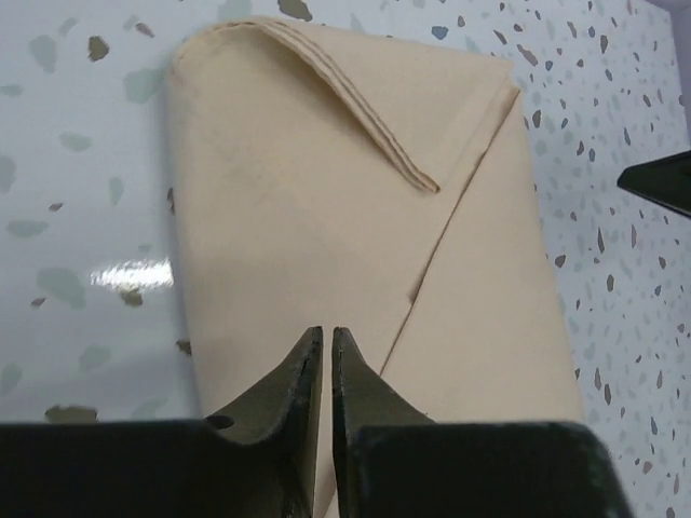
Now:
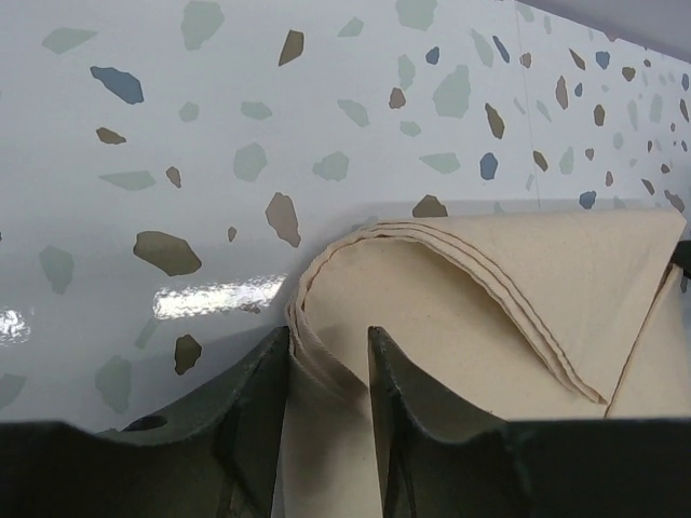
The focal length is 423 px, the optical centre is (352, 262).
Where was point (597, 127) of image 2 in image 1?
out of view
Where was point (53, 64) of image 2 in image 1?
out of view
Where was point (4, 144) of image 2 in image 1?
out of view
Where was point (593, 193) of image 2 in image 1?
[444, 29]
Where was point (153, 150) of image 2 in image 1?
out of view
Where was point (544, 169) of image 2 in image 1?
[398, 0]
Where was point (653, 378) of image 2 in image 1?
[501, 176]
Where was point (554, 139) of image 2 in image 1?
out of view
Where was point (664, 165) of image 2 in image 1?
[517, 25]
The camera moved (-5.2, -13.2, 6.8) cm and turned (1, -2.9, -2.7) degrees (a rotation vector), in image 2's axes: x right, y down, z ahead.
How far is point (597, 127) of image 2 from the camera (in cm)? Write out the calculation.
In image 1: out of view, so can't triangulate
Depth by eye ~ 26.9 cm
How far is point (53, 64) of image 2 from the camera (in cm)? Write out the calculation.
In image 1: out of view, so can't triangulate
Depth by eye ~ 12.5 cm
